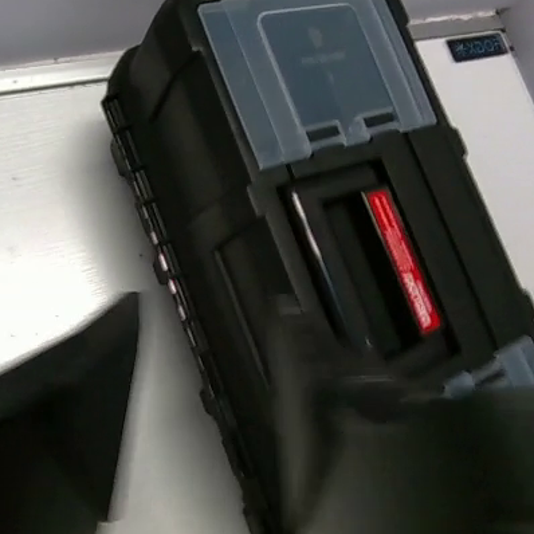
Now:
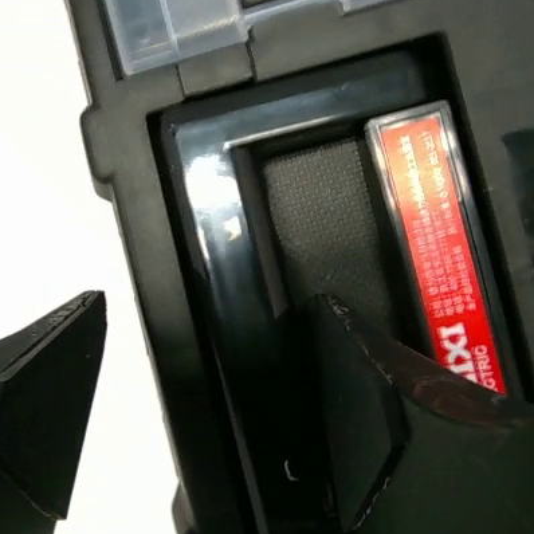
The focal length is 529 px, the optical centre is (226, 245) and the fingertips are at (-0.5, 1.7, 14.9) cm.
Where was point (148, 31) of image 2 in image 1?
[266, 152]
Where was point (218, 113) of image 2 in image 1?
[307, 186]
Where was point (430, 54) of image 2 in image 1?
[377, 165]
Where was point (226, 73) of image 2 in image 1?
[307, 170]
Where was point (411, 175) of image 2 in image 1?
[381, 213]
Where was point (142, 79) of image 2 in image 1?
[267, 174]
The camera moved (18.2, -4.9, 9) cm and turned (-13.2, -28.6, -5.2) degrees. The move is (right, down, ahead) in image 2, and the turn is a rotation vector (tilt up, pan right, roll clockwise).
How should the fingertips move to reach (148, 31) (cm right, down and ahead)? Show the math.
In image 1: (266, 152)
Lens distortion: small
Without the rotation = (266, 152) rotated by (13.2, 28.6, 5.2) degrees = (605, 2)
Disparity in x = 605 - 148 = 457 px
Pixels from centre = 605 - 226 = 379 px
Depth = (focal length * move right - pixels from centre * move ahead) / disparity = (529 * 18.2 - 379 * 9) / 457 = (9627.8 - 3411) / 457 = 6216.8 / 457 = 13.6 cm
Right of the camera = (x - centre x) * depth / focal length = (148 - 226) * 13.6 / 529 = -2.0 cm
Down from the camera = (y - centre y) * depth / focal length = (31 - 245) * 13.6 / 529 = -5.5 cm
Offset = (right, down, depth) - fingertips = (-2.0, -5.5, 13.6) - (-0.5, 1.7, 14.9) = (-1.5, -7.2, -1.3) cm
Would closing now pinch that exact spot? no
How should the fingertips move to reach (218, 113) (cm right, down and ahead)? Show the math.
In image 1: (307, 186)
Lens distortion: small
Without the rotation = (307, 186) rotated by (13.2, 28.6, 5.2) degrees = (661, 47)
Disparity in x = 661 - 218 = 443 px
Pixels from centre = 661 - 226 = 435 px
Depth = (focal length * move right - pixels from centre * move ahead) / disparity = (529 * 18.2 - 435 * 9) / 443 = (9627.8 - 3915) / 443 = 5712.8 / 443 = 12.9 cm
Right of the camera = (x - centre x) * depth / focal length = (218 - 226) * 12.9 / 529 = -0.2 cm
Down from the camera = (y - centre y) * depth / focal length = (113 - 245) * 12.9 / 529 = -3.2 cm
Offset = (right, down, depth) - fingertips = (-0.2, -3.2, 12.9) - (-0.5, 1.7, 14.9) = (0.3, -4.9, -2.0) cm
Would closing now pinch that exact spot? no
